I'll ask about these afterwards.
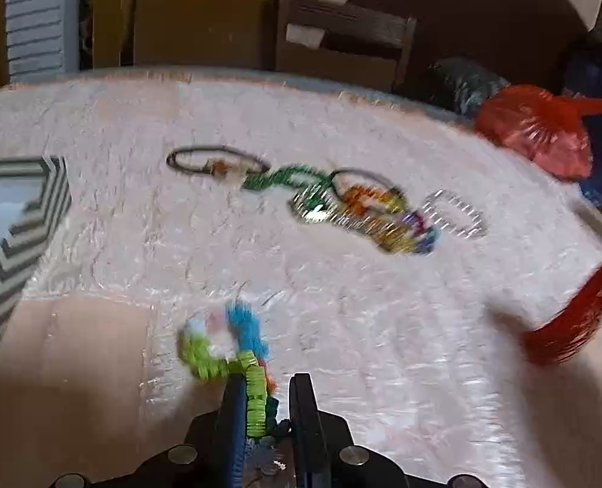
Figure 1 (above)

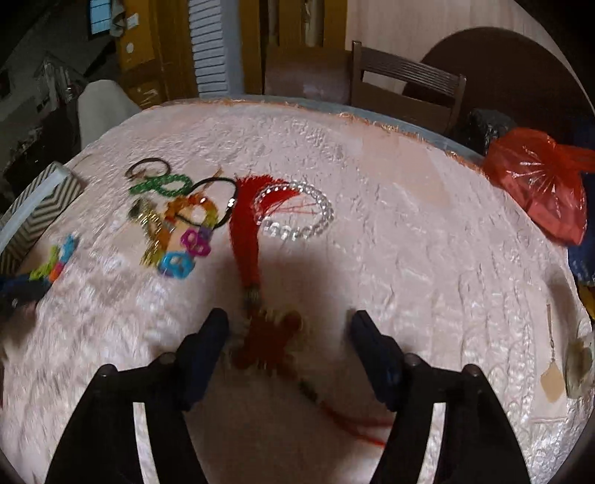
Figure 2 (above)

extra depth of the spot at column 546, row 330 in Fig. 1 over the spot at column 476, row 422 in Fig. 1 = 0.04 m
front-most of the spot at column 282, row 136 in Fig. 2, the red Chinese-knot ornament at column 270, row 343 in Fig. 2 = the red Chinese-knot ornament at column 270, row 343 in Fig. 2
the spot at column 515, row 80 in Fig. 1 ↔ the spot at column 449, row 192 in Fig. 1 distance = 1.09 m
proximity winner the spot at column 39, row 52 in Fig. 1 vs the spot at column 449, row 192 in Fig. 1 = the spot at column 449, row 192 in Fig. 1
